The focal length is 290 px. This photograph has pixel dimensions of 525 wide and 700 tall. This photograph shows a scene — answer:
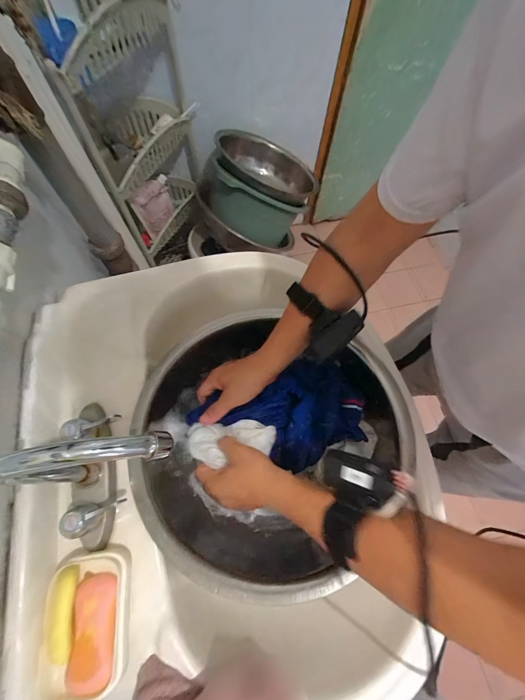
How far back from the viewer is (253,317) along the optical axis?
490 millimetres

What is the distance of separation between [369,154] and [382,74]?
304 mm

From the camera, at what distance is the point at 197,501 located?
0.446m

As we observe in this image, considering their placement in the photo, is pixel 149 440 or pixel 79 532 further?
pixel 79 532

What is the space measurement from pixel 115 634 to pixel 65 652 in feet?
0.143

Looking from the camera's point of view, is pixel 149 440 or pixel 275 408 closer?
pixel 149 440

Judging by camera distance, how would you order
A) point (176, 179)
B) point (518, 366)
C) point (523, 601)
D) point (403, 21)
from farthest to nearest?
point (176, 179)
point (403, 21)
point (518, 366)
point (523, 601)

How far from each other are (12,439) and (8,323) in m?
0.154

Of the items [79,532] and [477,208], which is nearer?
[477,208]

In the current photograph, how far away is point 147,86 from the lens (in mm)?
880

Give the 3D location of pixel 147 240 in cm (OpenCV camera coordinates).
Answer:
(-46.6, -44.2, 115.7)

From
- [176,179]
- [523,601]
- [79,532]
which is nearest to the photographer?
[523,601]

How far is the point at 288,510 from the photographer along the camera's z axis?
0.308 metres

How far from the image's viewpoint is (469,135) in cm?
20.2

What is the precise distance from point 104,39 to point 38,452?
3.070 feet

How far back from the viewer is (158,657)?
0.320m

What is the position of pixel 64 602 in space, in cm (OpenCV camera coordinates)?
(-20.4, 26.0, 29.4)

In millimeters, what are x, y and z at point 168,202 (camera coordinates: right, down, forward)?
(-377, -590, 1142)

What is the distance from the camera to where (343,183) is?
4.630 feet

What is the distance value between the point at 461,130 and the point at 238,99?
1.277m

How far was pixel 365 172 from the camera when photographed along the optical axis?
53.84 inches

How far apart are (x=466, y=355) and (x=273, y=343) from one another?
0.214 meters

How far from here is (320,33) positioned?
1089mm
